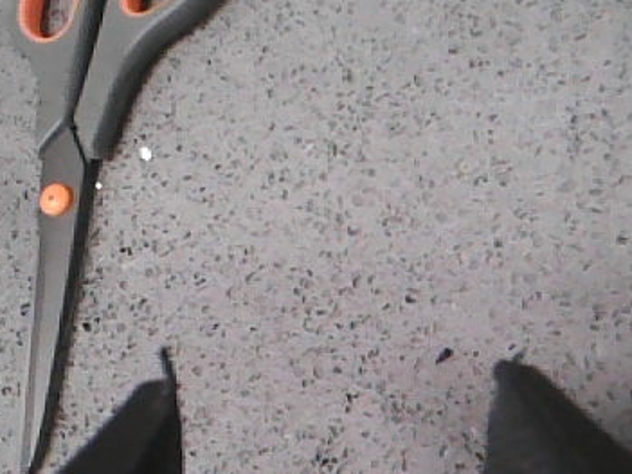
Where along the depth axis is pixel x=341, y=424, counting from the camera, in millimetres? Leave out the unit. 228
Is pixel x=251, y=130 less than 400 mm from the camera? yes
distance camera pixel x=548, y=227
(in millimetres) Leave out the unit. 226
I'd like the distance from the camera to pixel x=296, y=26. (in millimetres) Leave out the unit. 272
